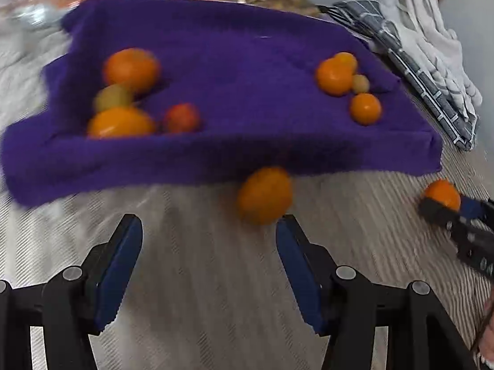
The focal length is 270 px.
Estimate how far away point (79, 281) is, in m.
0.069
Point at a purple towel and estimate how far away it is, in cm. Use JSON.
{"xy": [237, 73], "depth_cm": 25.0}
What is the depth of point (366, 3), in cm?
37.5
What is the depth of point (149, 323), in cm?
11.7
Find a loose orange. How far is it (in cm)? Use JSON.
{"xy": [266, 195], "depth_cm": 15.0}
